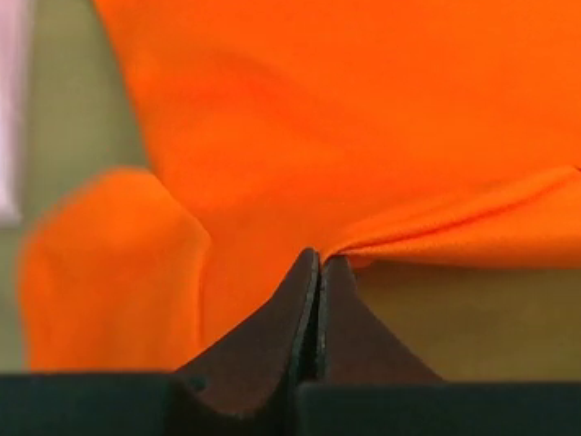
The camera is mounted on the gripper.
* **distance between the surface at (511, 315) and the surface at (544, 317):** 21 millimetres.
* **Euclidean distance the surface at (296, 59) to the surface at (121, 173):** 131 millimetres.
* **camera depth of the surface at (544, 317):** 385 millimetres.
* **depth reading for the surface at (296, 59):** 408 millimetres.
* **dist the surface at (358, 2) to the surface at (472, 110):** 115 millimetres.
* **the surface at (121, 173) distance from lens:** 408 millimetres.
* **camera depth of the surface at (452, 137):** 372 millimetres.
